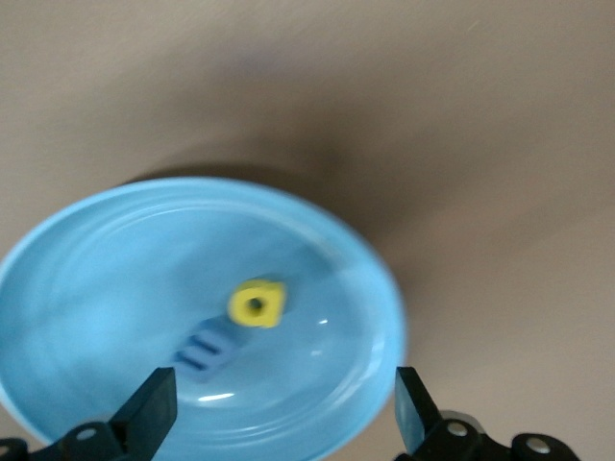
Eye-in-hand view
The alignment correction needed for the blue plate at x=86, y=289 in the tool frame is 9.9 centimetres left and 3.4 centimetres up.
